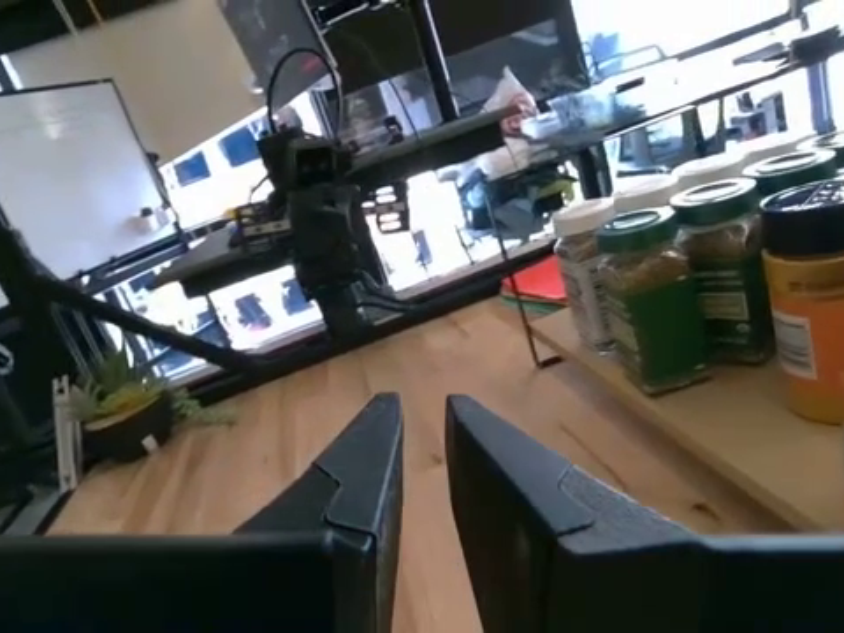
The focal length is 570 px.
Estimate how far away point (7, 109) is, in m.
2.348
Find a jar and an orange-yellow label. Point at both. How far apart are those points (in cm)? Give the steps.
Jar: pixel (654, 317), depth ≈ 35.6 cm
Orange-yellow label: pixel (836, 331), depth ≈ 27.1 cm
Difference in the image plane ≈ 4.6 cm
Depth difference = 35.6 - 27.1 = 8.5 cm
Total distance = sqrt(difference in the image plane^2 + depth difference^2) = sqrt(4.6^2 + 8.5^2) = 9.7 cm
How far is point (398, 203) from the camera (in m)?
0.619
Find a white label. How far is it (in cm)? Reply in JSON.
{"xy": [792, 326], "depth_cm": 28.4}
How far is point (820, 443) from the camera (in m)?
0.277
